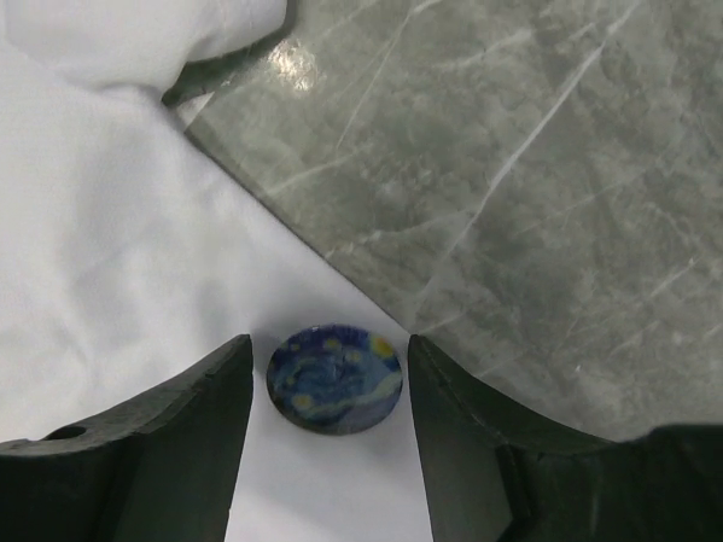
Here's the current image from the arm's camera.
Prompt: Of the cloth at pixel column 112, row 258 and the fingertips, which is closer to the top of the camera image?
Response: The cloth at pixel column 112, row 258 is closer to the top edge than the fingertips.

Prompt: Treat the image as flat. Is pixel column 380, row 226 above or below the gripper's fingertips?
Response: In the image, pixel column 380, row 226 is above the gripper's fingertips.

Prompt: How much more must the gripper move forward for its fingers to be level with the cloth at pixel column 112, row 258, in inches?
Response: I'd say 0.7 in.

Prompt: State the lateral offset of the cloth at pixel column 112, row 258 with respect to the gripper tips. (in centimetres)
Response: Maybe 6.6 cm to the left.

